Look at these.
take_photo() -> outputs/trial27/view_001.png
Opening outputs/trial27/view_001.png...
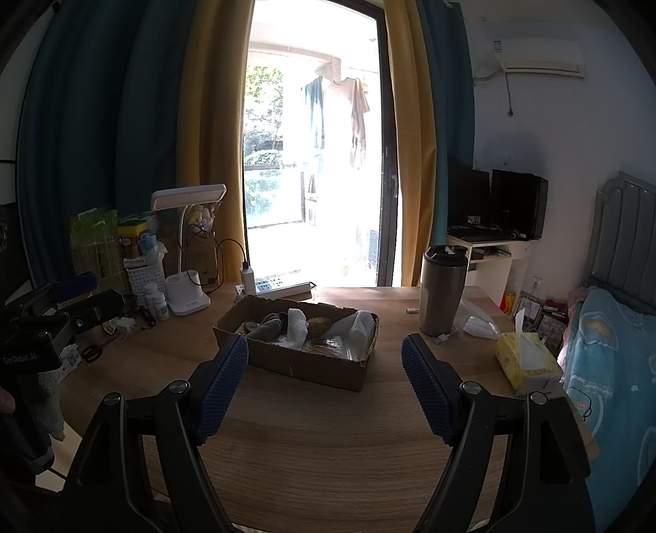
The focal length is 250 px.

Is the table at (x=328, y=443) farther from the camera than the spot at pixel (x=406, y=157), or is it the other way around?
the spot at pixel (x=406, y=157)
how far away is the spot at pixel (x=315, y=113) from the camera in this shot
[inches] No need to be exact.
59 inches
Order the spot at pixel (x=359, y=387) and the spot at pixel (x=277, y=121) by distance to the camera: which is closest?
the spot at pixel (x=359, y=387)
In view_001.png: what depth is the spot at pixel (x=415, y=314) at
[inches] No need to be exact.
21 inches
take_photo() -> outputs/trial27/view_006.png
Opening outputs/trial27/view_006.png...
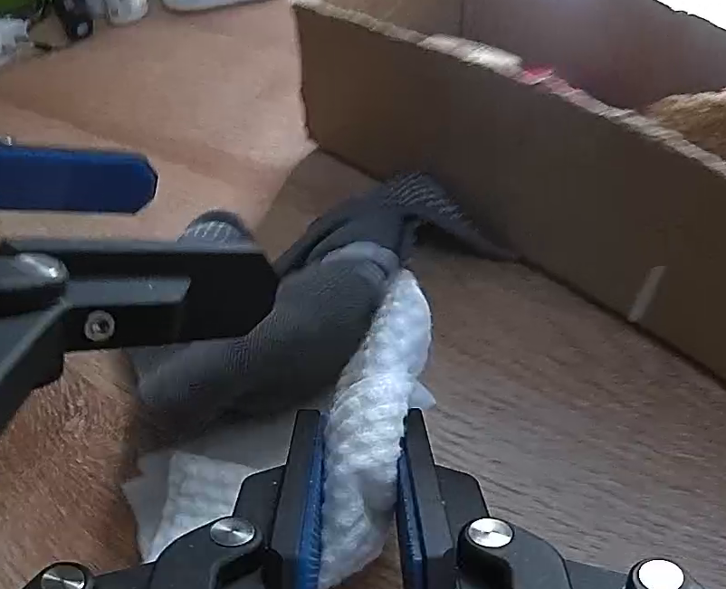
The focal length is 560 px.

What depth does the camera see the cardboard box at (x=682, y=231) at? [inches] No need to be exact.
5 inches
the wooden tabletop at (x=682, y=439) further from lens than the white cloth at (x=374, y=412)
yep
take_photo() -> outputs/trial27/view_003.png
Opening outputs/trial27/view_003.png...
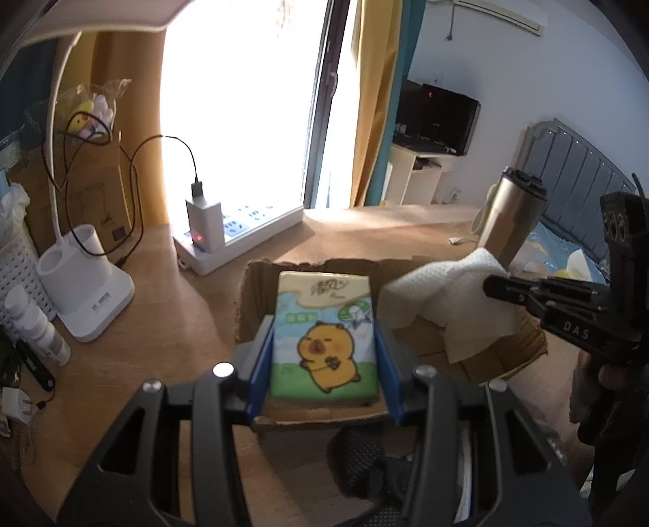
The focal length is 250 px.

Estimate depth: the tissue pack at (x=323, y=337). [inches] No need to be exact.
4 inches
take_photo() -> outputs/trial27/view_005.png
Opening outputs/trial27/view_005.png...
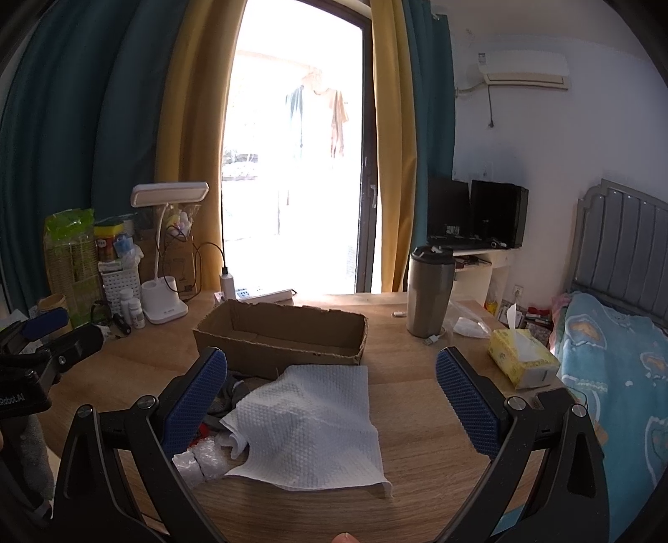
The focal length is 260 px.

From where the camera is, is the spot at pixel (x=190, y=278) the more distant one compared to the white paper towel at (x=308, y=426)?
yep
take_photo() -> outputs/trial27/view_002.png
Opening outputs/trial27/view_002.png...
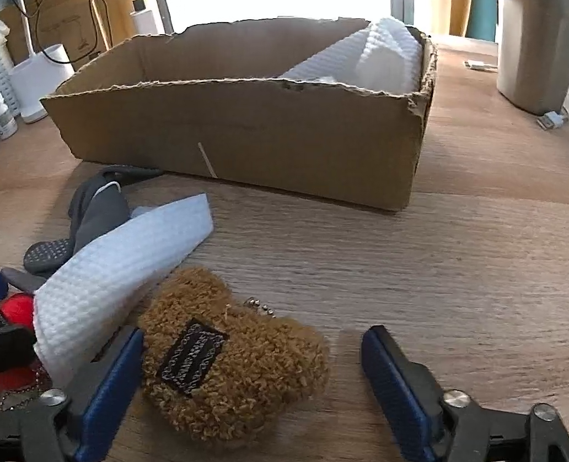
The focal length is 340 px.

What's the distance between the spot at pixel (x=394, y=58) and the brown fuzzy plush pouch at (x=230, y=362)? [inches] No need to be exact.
7 inches
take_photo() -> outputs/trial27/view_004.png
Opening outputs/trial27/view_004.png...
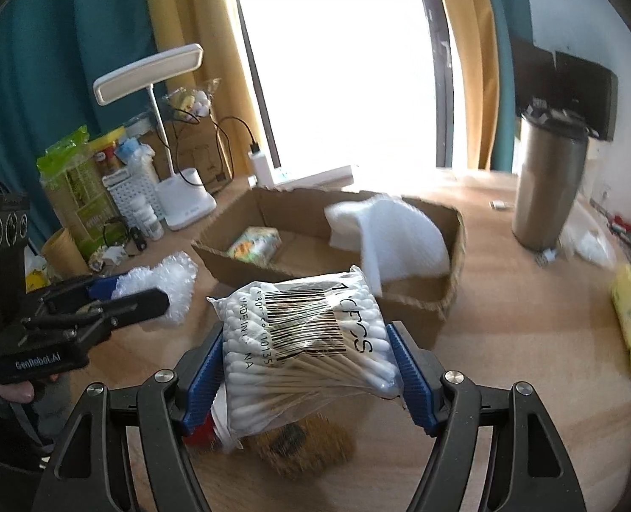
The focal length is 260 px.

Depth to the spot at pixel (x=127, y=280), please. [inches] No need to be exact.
6 inches
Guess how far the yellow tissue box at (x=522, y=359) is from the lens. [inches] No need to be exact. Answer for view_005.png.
11 inches
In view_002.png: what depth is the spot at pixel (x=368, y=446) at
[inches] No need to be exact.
4 inches
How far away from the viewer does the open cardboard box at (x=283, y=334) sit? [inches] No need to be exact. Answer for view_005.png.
18 inches
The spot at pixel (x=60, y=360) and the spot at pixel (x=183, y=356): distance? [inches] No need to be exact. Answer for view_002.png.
2 inches
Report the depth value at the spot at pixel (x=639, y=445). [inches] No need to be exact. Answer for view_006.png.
6 inches
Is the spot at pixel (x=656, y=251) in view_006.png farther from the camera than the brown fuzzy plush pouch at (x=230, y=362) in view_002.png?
yep
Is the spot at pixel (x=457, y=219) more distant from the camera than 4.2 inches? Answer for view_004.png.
yep
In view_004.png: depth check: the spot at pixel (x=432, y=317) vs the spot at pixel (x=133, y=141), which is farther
the spot at pixel (x=133, y=141)
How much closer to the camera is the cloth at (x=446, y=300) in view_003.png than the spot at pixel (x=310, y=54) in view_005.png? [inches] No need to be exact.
47 inches
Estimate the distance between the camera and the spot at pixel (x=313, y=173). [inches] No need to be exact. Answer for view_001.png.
57 inches
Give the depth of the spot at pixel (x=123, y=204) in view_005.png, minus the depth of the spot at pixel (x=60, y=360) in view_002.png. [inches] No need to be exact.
19 inches
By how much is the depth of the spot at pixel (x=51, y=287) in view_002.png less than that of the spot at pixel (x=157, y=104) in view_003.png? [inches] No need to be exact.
6 inches
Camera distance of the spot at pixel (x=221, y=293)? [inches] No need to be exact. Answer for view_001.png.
26 inches
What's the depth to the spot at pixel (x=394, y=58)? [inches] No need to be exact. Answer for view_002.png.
6 inches
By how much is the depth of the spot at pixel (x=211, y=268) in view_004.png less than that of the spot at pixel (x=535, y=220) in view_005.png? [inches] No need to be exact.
47 inches
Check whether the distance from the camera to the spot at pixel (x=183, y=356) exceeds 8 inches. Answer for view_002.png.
nope
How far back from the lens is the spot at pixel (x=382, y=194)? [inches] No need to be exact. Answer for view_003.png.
47 inches
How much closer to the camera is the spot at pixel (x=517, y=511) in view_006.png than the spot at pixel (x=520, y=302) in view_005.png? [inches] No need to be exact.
61 inches
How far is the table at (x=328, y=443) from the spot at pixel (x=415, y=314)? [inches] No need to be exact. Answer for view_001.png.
14 inches
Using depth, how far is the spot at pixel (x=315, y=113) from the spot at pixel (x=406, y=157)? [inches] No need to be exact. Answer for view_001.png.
35 inches
